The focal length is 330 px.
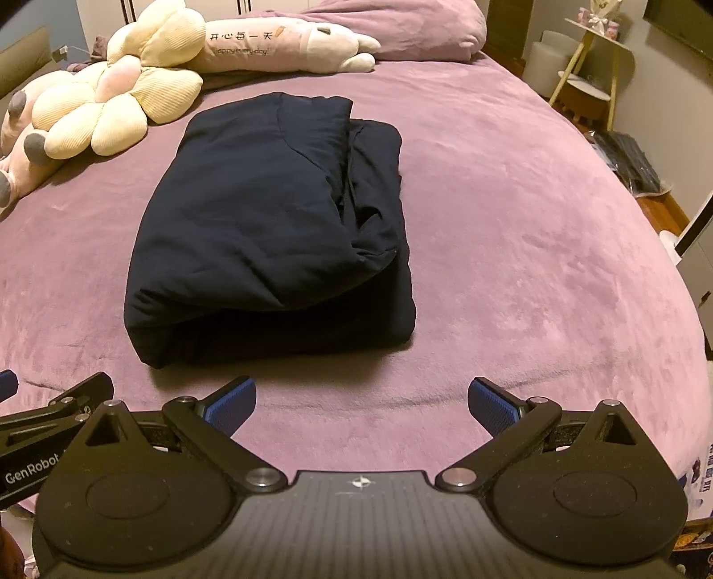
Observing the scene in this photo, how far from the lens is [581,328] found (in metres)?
0.287

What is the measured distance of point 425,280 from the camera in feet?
1.044

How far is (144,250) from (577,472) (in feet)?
0.975

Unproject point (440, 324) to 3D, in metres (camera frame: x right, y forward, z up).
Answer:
(0.071, 0.291, -0.022)

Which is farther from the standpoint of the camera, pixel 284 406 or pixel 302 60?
pixel 302 60

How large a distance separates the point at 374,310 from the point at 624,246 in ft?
1.243

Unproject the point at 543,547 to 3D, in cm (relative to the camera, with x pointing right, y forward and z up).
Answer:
(2.8, 3.4, -3.7)

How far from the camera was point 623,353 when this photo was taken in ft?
0.891

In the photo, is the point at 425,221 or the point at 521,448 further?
the point at 425,221

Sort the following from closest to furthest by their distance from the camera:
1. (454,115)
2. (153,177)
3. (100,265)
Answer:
(100,265) → (153,177) → (454,115)

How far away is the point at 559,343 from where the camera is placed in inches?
10.96

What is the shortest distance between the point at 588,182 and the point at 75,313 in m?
0.789

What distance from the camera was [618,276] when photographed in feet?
1.054

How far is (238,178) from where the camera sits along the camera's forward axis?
0.244 meters

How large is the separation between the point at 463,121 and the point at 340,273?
1.588ft

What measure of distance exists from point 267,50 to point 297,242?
0.718m

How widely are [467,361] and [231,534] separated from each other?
0.256 m

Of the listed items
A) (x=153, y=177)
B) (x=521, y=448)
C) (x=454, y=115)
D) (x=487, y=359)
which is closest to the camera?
(x=521, y=448)

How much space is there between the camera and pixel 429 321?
0.293 m

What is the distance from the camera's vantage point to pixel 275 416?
24.5 cm

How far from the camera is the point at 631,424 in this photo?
62 mm

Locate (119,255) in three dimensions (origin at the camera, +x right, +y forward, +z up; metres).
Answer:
(-0.325, 0.361, 0.059)

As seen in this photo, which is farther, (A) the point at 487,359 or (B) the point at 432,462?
(A) the point at 487,359
